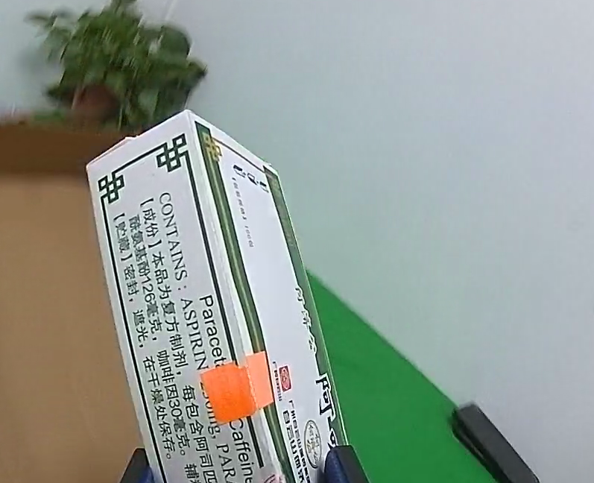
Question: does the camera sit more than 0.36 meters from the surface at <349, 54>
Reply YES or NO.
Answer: YES

